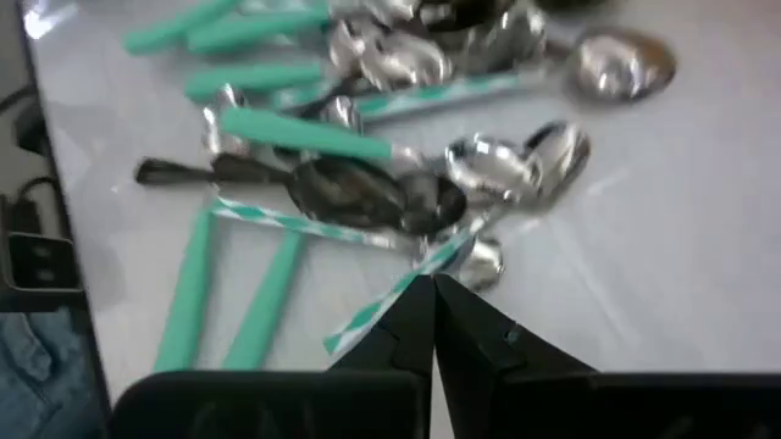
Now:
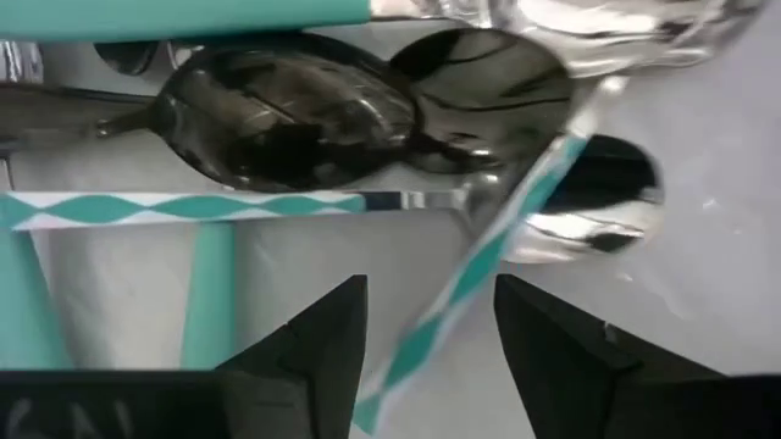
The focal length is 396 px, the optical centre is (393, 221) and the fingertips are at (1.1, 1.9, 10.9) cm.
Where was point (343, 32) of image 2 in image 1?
[379, 163]
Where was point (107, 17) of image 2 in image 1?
[280, 136]
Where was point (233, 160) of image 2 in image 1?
[312, 205]
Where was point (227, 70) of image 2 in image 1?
[323, 168]
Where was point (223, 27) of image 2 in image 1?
[327, 150]
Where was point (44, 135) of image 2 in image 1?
[242, 178]
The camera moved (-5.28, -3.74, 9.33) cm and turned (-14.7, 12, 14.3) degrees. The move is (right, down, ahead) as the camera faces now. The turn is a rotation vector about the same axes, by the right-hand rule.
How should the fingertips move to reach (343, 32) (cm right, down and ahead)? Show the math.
Match in image 1: (379, 163)
Lens distortion: small
Without the rotation = (379, 163) rotated by (14.7, -12, -14.3) degrees = (261, 66)
Parallax in x = 261 − 343 = -82 px
Pixels from centre = 261 − 393 = -132 px
Depth = (focal length × move right − pixels from centre × move ahead) / parallax = (396 × (-5.28) − (-132) × 9.33) / (-82) = (-2090.88 − (-1231.56)) / (-82) = -859.32 / (-82) = 10.5 cm
Right of the camera = (x − centre x) × depth / focal length = (343 − 393) × 10.5 / 396 = -1.3 cm
Down from the camera = (y − centre y) × depth / focal length = (32 − 221) × 10.5 / 396 = -5.0 cm
From the fingertips = (right, down, depth) − fingertips = (-1.3, -5.0, 10.5) − (1.1, 1.9, 10.9) = (-2.4, -6.9, -0.4) cm
If I closed now, would that point be between the fingertips? no
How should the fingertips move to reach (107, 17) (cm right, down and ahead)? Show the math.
Match in image 1: (280, 136)
Lens distortion: small, but the point shifts too little to triangulate reliably
Depth ≈ 10.1 cm
Right of the camera = (x − centre x) × depth / focal length = (107 − 393) × 10.1 / 396 = -7.3 cm
Down from the camera = (y − centre y) × depth / focal length = (17 − 221) × 10.1 / 396 = -5.2 cm
From the fingertips = (right, down, depth) − fingertips = (-7.3, -5.2, 10.1) − (1.1, 1.9, 10.9) = (-8.4, -7.1, -0.8) cm
If I closed now, would that point be between the fingertips? no
